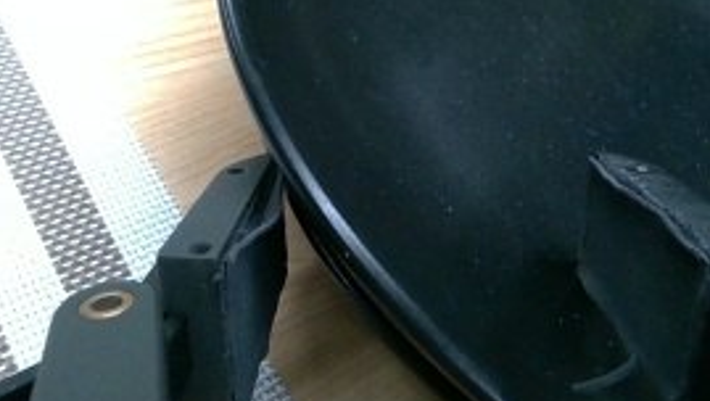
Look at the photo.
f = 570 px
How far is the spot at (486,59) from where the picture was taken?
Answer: approx. 15.6 centimeters
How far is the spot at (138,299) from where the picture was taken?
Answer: approx. 6.6 centimeters
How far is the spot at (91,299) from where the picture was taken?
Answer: approx. 6.6 centimeters
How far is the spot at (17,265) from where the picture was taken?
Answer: approx. 11.2 centimeters
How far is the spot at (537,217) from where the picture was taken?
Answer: approx. 11.7 centimeters
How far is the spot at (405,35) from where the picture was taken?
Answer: approx. 14.1 centimeters
